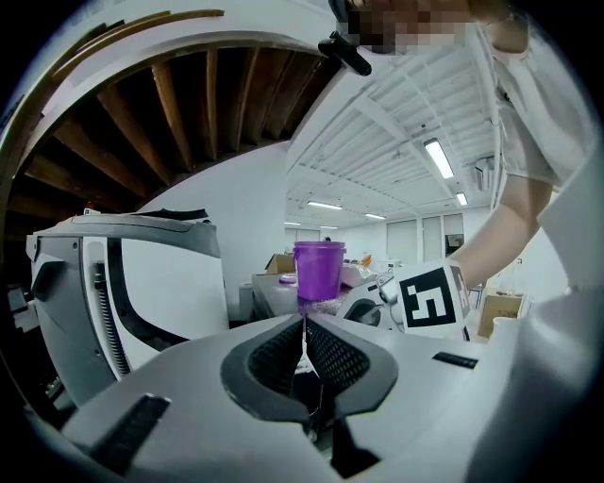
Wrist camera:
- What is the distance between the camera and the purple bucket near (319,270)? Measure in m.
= 0.37
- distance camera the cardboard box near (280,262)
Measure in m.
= 1.26
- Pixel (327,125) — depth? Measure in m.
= 1.31
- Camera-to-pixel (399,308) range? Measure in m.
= 0.14
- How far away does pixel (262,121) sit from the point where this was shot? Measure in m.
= 1.12
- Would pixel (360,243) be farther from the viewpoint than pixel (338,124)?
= yes
